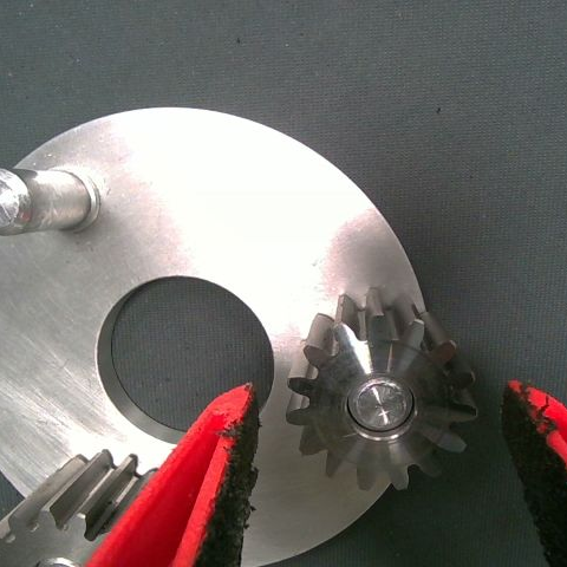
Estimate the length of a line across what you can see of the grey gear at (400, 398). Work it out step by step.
Physical size ≈ 3.7 cm
Edge pixels: (296, 359), (458, 421)
Size in the image = sqrt((458 - 296)^2 + (421 - 359)^2) = 173 px
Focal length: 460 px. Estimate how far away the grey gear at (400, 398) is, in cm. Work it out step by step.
Distance from the camera = focal length * physical size / size in the image = 460 * 3.7 / 173 = 9.8 cm
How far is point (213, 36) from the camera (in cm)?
11.4
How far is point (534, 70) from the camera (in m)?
0.11
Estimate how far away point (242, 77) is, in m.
0.12
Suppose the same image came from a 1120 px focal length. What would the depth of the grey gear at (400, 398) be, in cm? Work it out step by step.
Distance from the camera = focal length * physical size / size in the image = 1120 * 3.7 / 173 = 24.0 cm
